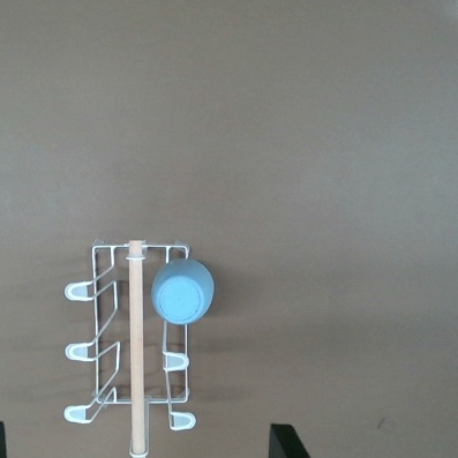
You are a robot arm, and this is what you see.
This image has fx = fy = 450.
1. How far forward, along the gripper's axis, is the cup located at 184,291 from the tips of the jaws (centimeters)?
About 31.6 cm.
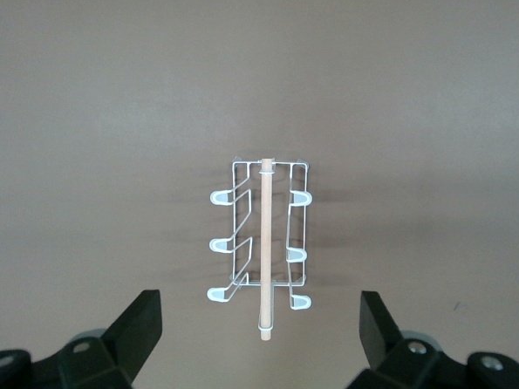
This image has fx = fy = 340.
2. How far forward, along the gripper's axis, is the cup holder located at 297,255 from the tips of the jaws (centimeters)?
About 29.7 cm.
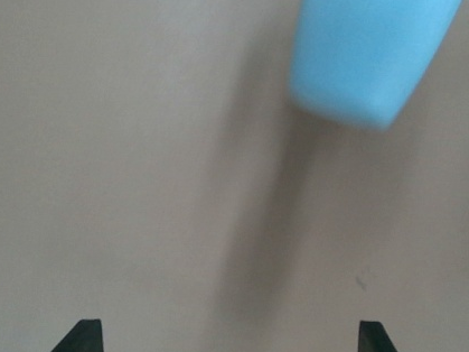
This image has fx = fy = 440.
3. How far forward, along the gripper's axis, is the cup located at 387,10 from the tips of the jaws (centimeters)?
About 11.7 cm.
